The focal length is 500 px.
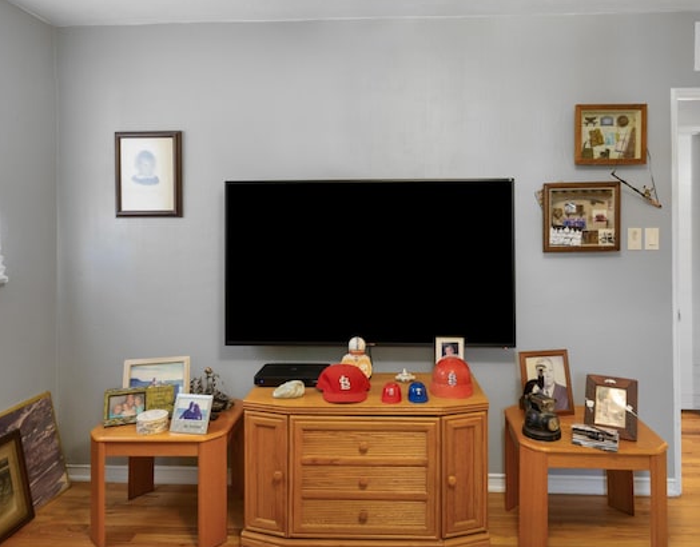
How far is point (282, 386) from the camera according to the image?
2.20 m

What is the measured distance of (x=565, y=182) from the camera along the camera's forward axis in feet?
8.21

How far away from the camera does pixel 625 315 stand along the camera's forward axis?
2506 mm

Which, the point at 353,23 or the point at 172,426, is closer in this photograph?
the point at 172,426

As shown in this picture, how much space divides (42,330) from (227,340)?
1.02 m

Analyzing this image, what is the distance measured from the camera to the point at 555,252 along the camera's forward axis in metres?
2.51

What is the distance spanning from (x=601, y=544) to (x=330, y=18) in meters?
2.79

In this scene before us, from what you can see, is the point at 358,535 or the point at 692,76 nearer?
the point at 358,535

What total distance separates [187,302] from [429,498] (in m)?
1.57

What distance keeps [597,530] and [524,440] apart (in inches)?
23.4

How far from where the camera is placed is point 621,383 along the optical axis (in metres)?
2.09

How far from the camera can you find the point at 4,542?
2.22 metres

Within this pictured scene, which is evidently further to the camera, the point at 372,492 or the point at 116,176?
the point at 116,176

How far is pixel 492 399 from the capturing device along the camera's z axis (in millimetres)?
2569

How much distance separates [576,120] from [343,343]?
1.61 m

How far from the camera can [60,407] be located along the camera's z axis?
2.78m

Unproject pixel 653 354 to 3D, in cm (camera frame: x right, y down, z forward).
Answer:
(156, 42, 249)

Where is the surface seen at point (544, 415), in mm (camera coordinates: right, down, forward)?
(827, 605, 2081)

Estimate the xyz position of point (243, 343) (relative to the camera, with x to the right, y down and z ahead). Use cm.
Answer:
(-52, 35, 249)

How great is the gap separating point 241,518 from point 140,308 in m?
1.20

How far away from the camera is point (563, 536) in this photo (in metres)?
2.16
